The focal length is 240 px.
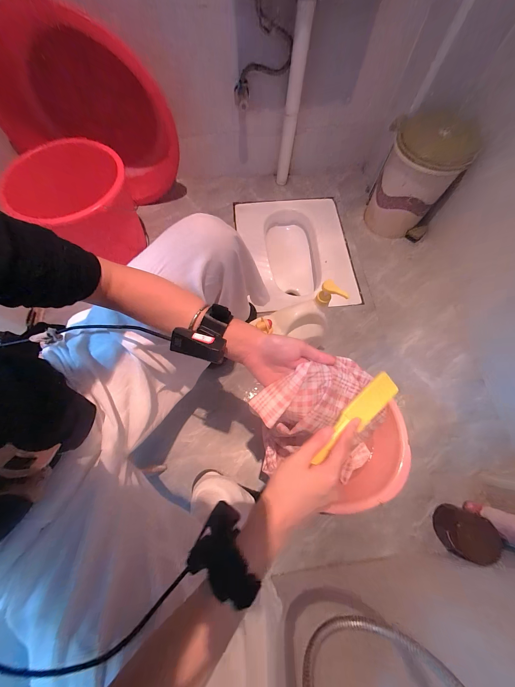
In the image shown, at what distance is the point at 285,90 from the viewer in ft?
2.54

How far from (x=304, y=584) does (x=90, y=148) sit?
1.33 m

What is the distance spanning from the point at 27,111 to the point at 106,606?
1.41 m

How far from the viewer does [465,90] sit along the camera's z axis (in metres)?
0.73

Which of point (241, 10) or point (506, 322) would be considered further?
point (506, 322)

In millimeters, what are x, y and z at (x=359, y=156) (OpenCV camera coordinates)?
(422, -775, 979)

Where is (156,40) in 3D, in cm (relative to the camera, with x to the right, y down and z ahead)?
(-30.4, -91.7, 71.6)

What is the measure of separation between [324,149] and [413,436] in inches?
44.74

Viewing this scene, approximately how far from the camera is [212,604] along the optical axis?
8.95 inches

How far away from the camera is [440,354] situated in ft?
2.65

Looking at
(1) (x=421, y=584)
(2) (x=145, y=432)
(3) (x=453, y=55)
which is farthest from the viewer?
(3) (x=453, y=55)

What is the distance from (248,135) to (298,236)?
0.42 metres

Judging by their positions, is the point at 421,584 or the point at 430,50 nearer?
the point at 421,584

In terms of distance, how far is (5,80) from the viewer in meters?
0.77

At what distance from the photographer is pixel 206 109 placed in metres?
0.88

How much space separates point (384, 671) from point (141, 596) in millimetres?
375

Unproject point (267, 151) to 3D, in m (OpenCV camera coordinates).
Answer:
(0.043, -0.787, 0.972)

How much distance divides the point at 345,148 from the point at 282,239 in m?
0.42

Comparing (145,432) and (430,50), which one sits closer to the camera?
(145,432)

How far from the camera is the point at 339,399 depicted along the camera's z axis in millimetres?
343

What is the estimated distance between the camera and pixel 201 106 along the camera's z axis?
87.5 cm

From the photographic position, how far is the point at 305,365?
1.078 feet

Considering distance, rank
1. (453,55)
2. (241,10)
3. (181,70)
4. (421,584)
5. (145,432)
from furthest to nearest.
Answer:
(181,70) → (453,55) → (241,10) → (421,584) → (145,432)
